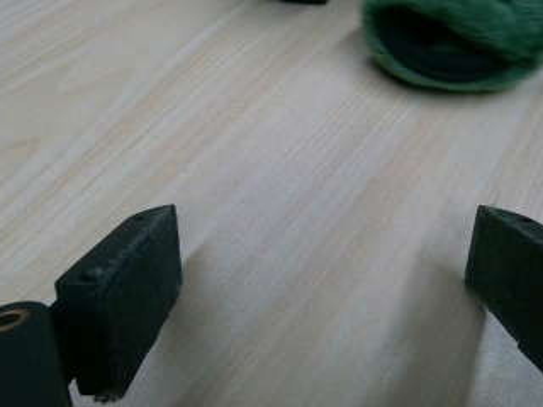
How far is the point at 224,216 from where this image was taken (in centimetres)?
11.4

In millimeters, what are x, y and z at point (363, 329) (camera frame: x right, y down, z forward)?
(25, 33, 96)

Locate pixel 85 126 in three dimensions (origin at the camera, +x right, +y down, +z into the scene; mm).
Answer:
(-65, -27, 133)

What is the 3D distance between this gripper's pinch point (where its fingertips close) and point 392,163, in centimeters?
3.3

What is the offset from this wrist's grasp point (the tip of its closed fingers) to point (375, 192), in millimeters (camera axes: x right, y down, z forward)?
(17, -11, 2)

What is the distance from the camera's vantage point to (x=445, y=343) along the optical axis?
93 mm

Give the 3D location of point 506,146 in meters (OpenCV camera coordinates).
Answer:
(0.080, -0.019, 0.121)

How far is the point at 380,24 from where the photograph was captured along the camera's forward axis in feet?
0.420

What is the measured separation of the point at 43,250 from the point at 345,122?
10.3cm

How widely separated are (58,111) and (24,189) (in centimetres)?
3.3

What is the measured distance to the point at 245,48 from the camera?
0.148m

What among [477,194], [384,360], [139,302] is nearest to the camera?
[139,302]

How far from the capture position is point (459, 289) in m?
0.099

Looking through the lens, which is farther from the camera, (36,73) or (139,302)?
(36,73)

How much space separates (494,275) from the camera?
7.7 centimetres

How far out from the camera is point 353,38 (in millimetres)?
149

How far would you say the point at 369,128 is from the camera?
127mm

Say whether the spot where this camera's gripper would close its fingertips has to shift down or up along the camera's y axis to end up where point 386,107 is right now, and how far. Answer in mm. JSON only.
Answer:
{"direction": "up", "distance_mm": 42}

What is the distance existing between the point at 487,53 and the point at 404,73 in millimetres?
29

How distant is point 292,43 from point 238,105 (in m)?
0.039

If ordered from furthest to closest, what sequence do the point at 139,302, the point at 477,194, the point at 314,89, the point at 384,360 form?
the point at 314,89 → the point at 477,194 → the point at 384,360 → the point at 139,302

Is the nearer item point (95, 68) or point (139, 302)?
point (139, 302)

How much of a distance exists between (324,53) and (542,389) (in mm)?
129

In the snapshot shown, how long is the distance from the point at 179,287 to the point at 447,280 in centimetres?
7.4

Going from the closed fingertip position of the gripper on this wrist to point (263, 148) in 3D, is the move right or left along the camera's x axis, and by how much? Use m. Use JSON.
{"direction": "left", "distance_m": 0.018}

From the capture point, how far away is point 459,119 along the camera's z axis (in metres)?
0.127
